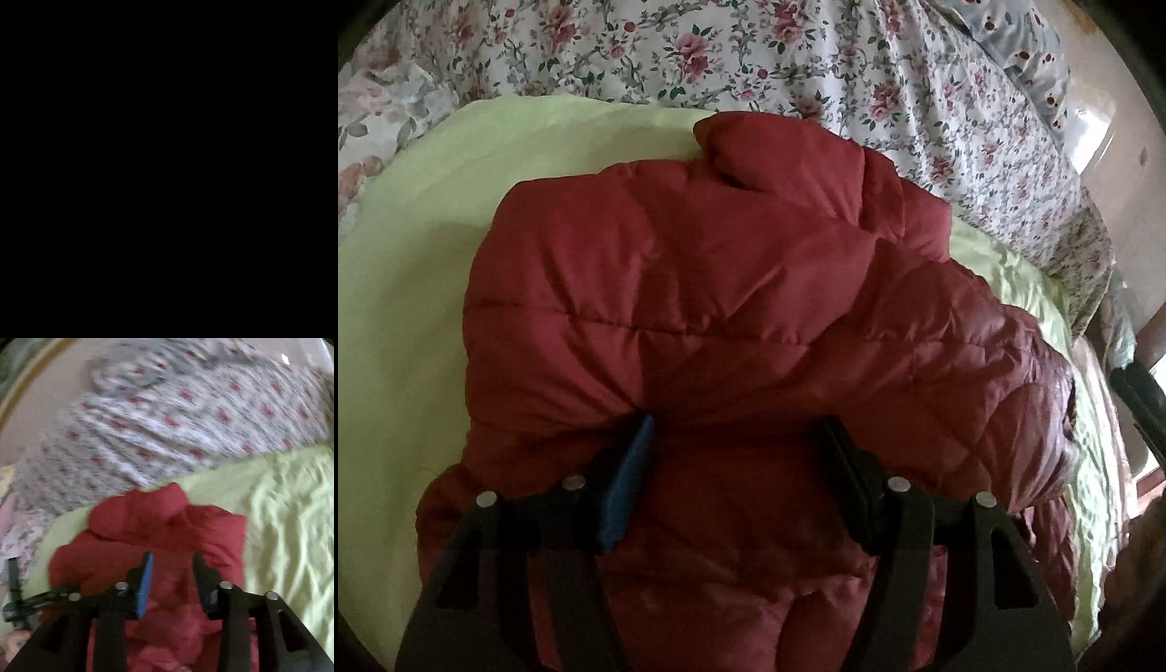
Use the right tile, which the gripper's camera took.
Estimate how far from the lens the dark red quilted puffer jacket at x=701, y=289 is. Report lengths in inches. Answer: 4.1 in
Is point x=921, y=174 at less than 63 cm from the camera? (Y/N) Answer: Y
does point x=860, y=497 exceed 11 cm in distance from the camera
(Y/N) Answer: N
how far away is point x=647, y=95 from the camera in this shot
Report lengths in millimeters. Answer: 255 mm
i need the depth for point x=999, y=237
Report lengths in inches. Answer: 16.8 in
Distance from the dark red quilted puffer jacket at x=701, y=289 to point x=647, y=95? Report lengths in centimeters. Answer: 29.6 cm
